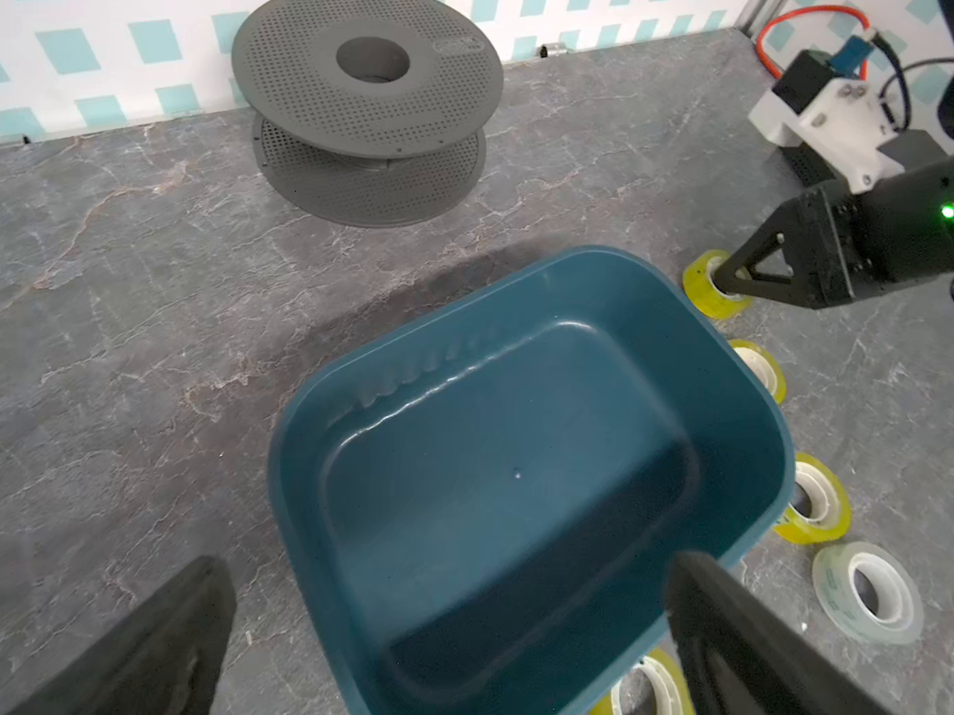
### An arm moving in from the image's right side grabs the first object it reaches horizontally. Which is it, the yellow roll at (824, 527) or the grey spool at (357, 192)?
the yellow roll

### Is the gripper's right side, from the camera's view, the side facing the tape roll at (874, 606)?
yes

### Someone directly behind the camera, looking where it looks, wants to face the tape roll at (874, 606). Should they turn left or right?
right

### If this photo were printed on thin paper and viewed from the back against a light, which side would the yellow roll at (824, 527) be on, right or left?
left

